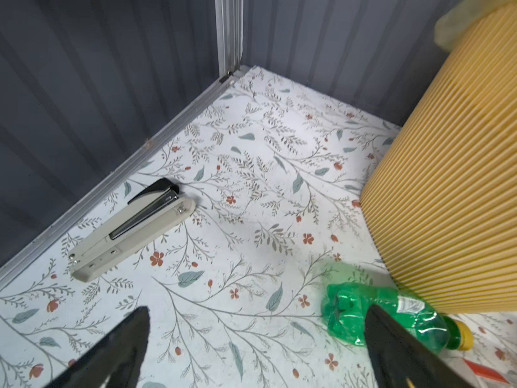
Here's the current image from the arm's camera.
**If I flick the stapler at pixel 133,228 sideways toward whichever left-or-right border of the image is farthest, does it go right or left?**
right

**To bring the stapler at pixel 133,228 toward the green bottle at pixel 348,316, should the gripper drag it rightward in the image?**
yes

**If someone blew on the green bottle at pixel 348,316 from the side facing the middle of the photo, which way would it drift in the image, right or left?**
right

